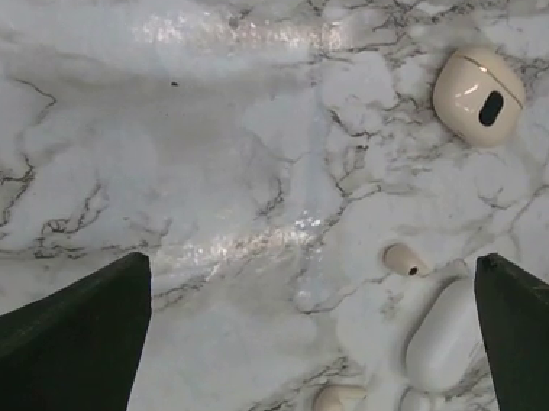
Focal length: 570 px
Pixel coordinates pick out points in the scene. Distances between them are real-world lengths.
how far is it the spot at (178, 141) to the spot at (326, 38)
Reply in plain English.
Approximately 0.083m.

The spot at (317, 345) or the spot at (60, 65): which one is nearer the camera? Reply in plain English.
Going with the spot at (60, 65).

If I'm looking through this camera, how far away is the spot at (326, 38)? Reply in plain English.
0.258m.

